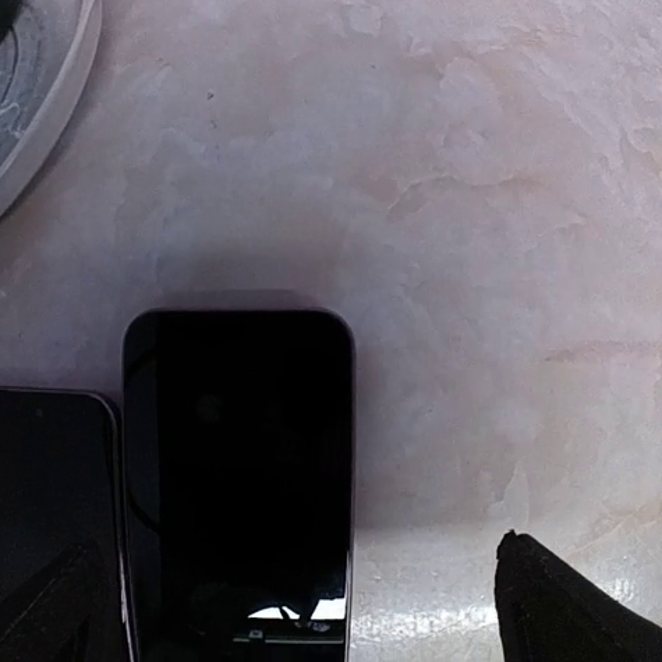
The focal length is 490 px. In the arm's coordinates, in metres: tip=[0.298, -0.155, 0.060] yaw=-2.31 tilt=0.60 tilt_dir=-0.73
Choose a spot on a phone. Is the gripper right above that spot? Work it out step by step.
Phone: at (237, 505)
Spot straight below the gripper: (299, 520)
Offset right in the picture ≈ -0.018 m
Offset up in the picture ≈ 0.005 m
Picture right, in the arm's axes = (cos(yaw), sin(yaw)) = (cos(-2.31), sin(-2.31)) = (-0.674, -0.739)
Picture up, in the arm's axes = (-sin(yaw), cos(yaw)) = (0.739, -0.674)
Move = offset right × picture right + offset up × picture up = -0.018 × (-0.674, -0.739) + 0.005 × (0.739, -0.674) = (0.016, 0.010) m
New position = tip + move = (0.298, -0.155) + (0.016, 0.010) = (0.314, -0.145) m
Distance to move = √(0.016² + 0.010²) = 0.019 m
Lined up (within 0.02 m)? 0.019 < 0.02, so yes
